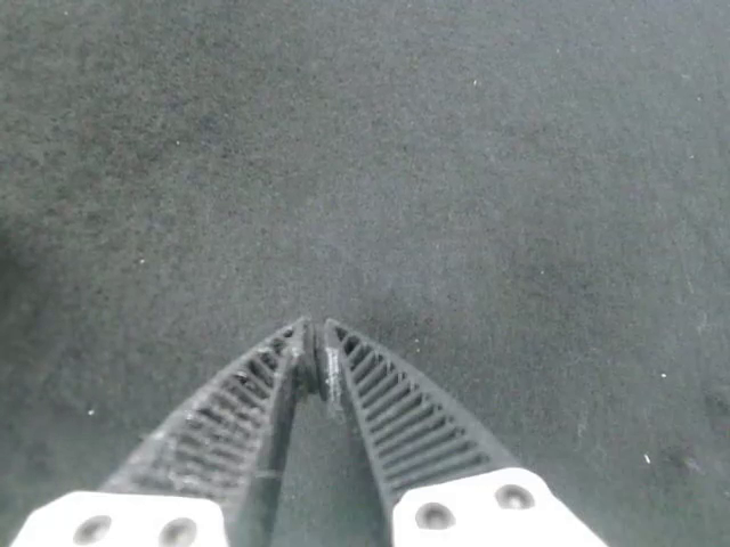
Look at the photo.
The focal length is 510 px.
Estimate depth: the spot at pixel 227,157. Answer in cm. Approx. 19.1 cm
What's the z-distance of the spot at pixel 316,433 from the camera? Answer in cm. Approx. 15.6 cm
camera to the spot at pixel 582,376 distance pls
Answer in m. Approx. 0.191 m
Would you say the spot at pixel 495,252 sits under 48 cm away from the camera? Yes
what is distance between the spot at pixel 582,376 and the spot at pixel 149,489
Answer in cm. Approx. 15.6 cm
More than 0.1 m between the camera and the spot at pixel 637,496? Yes
